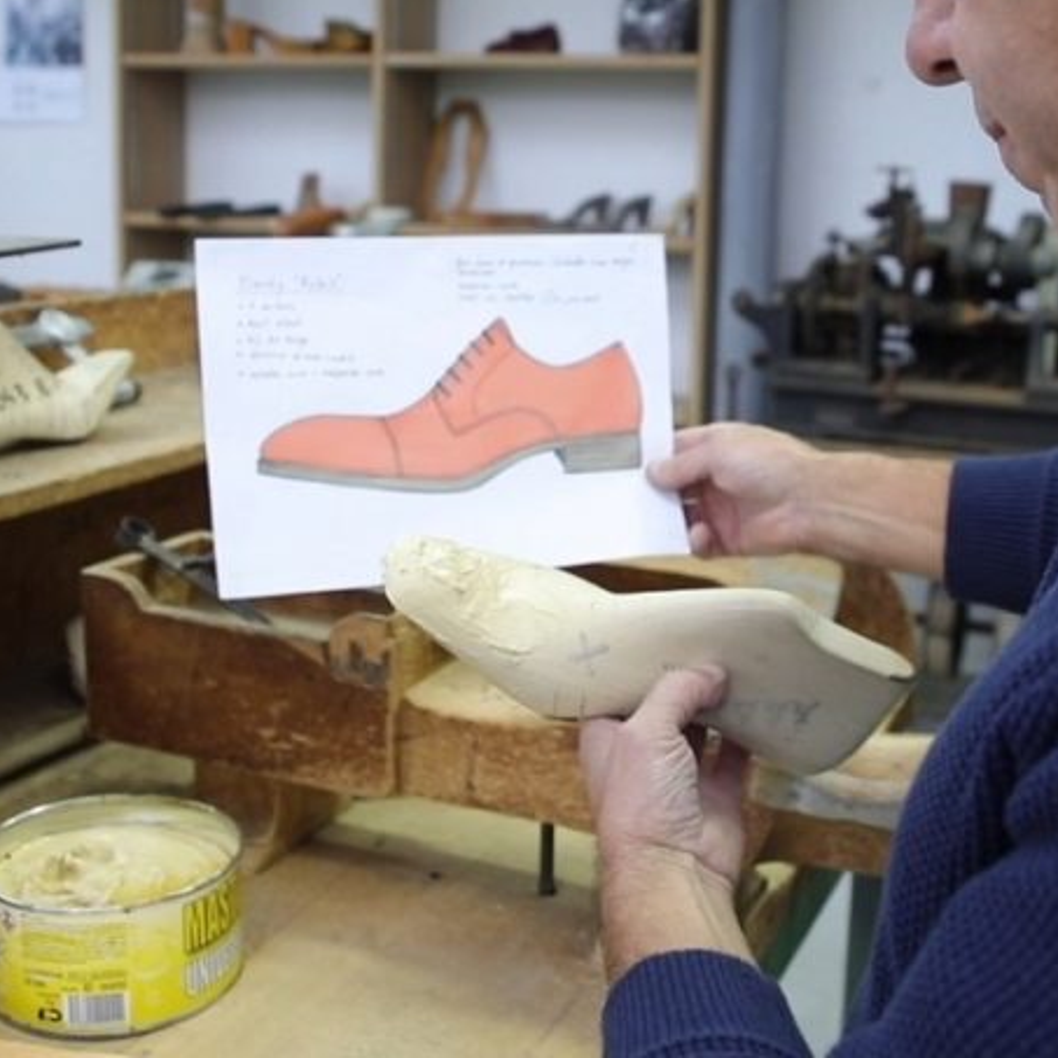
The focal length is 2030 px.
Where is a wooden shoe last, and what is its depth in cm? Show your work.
Position in the image: (648, 638)
Edge pixels: (386, 582), (895, 704)
Size in the image = sqrt((895 - 386)^2 + (704 - 582)^2) = 523 px
True size: about 28.6 cm
Depth = focal length * true size / size in the image = 2030 * 28.6 / 523 = 111.0 cm
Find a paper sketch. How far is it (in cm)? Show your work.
Position in the image: (430, 402)
Edge pixels: (206, 416), (669, 388)
Size in the image = sqrt((669 - 206)^2 + (416 - 388)^2) = 464 px
True size: about 28.1 cm
Depth = focal length * true size / size in the image = 2030 * 28.1 / 464 = 122.9 cm
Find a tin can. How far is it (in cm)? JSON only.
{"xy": [108, 914], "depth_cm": 104.8}
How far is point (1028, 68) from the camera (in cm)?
90.5
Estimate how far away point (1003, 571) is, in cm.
131.9
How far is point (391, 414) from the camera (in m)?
1.226
